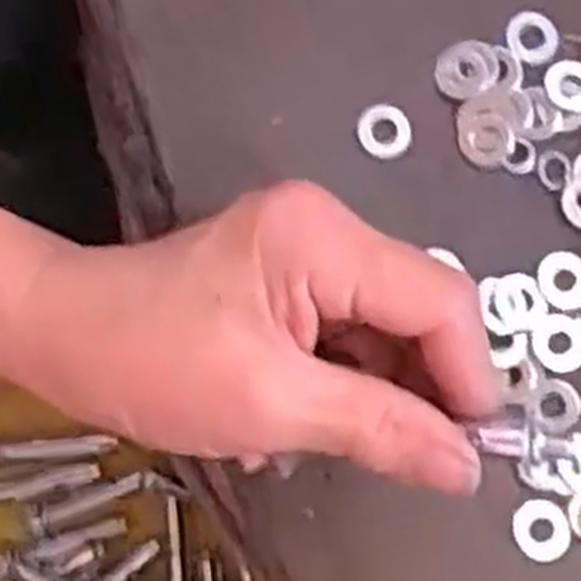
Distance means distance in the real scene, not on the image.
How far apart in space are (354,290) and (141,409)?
6.0 centimetres

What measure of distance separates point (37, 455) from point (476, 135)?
0.233 metres

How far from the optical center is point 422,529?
0.352 meters

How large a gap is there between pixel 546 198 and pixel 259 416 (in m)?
0.135

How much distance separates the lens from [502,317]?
1.155 ft

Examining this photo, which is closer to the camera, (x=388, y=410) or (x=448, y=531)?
(x=388, y=410)

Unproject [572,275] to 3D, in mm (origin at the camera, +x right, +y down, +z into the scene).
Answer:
(88, -5, 354)

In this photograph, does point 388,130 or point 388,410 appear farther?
point 388,130

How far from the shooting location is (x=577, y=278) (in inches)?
13.93

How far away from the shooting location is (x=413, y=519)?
35.2 centimetres

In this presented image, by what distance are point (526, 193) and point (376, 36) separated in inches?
2.74

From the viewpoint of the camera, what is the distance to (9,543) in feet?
1.530

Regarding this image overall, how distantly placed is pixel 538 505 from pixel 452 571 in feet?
0.108

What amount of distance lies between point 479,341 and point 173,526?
0.233 m

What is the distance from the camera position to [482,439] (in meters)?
0.288

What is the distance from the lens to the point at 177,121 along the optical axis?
13.93 inches

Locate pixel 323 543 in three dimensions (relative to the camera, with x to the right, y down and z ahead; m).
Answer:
(0.010, 0.078, 0.354)

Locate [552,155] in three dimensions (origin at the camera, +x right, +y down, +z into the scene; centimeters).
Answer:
(8.3, -4.3, 35.8)

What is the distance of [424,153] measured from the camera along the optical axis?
1.170ft

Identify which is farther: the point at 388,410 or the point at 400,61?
the point at 400,61

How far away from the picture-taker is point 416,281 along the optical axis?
27.6 cm
